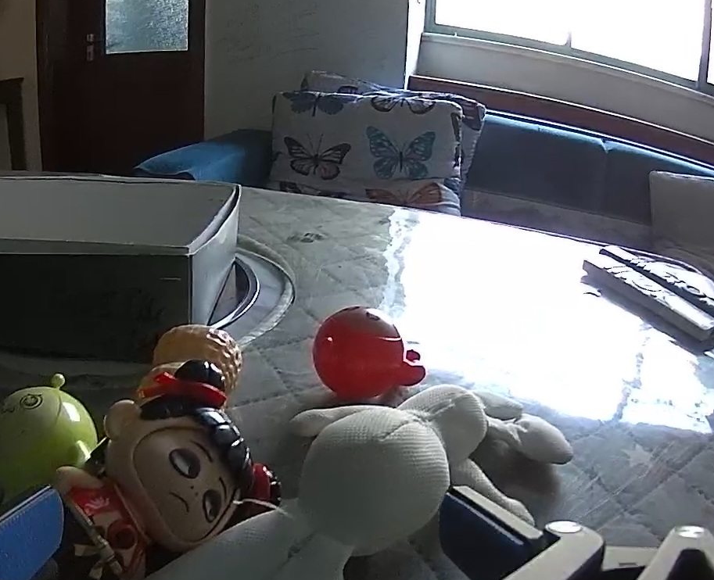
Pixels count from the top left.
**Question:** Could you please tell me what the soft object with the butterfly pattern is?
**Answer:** A cushion

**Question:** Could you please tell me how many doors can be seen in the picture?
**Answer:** There is one door in the picture.

**Question:** How far apart, point to point, are the black-haired doll figurine at x=171, y=480 and the red round toy at x=364, y=351 in centimeters?
**Answer:** 13.5 cm

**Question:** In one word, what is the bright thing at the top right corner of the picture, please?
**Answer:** Window

**Question:** Not the pixel distance, the real one: how far is the spot at x=690, y=414 from the green alien toy at x=36, y=425 in centimeters?
**Answer:** 37.9 cm

